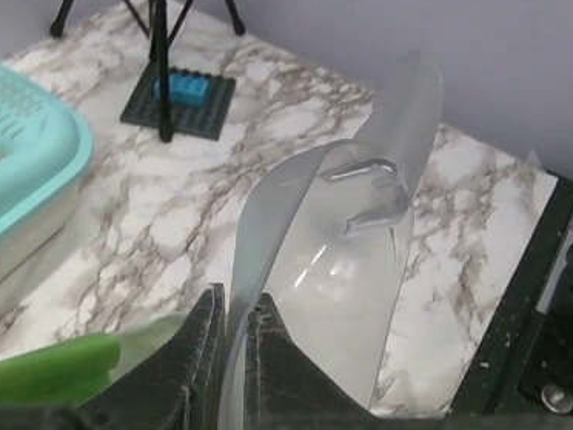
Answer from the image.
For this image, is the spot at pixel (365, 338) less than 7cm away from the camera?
no

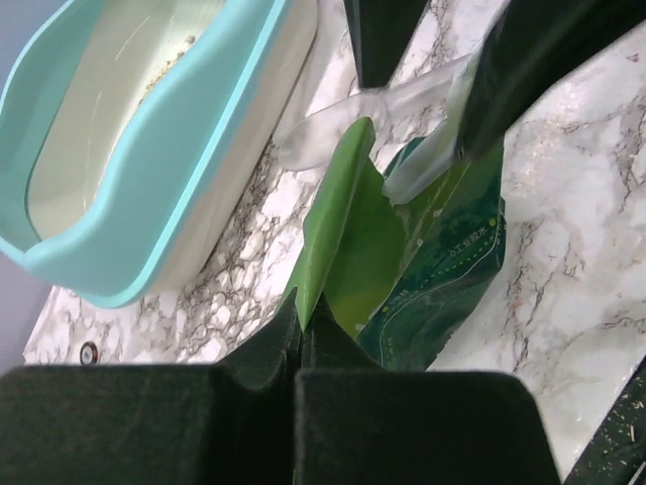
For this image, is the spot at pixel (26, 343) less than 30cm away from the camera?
no

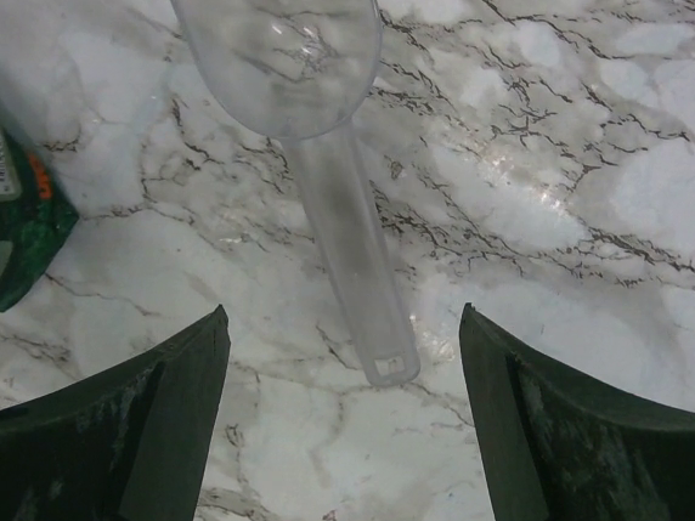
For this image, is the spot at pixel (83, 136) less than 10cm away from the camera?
no

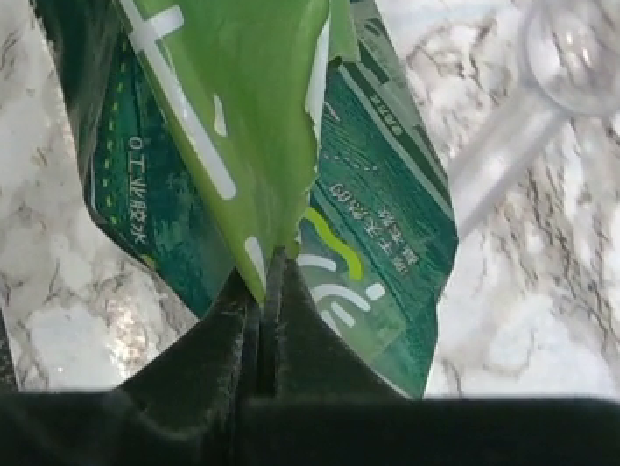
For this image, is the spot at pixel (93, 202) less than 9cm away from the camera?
no

